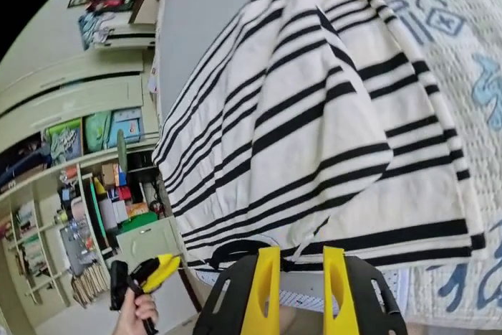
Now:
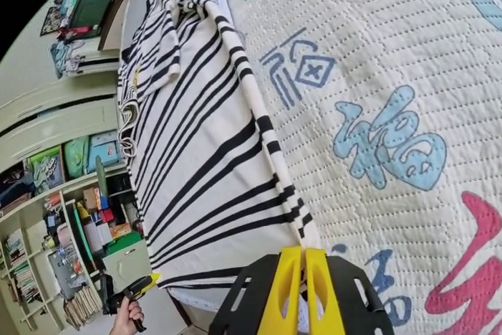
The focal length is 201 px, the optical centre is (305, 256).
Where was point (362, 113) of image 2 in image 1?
[500, 70]
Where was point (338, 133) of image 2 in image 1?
[477, 81]
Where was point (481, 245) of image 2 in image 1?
out of view
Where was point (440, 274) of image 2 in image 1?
out of view
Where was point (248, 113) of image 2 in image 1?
moved
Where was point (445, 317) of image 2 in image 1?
out of view
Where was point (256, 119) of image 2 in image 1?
moved
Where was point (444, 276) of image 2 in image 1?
out of view
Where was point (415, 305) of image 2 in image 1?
out of view
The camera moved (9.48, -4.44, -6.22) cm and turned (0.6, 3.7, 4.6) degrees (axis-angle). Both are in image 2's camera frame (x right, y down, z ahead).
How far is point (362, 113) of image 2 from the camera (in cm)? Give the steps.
Same point in image 1: (500, 70)
Lens distortion: too large to triangulate
Depth by eye ~ 14.1 cm
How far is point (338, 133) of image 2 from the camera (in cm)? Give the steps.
Same point in image 1: (477, 81)
Lens distortion: too large to triangulate
Depth by eye ~ 15.9 cm
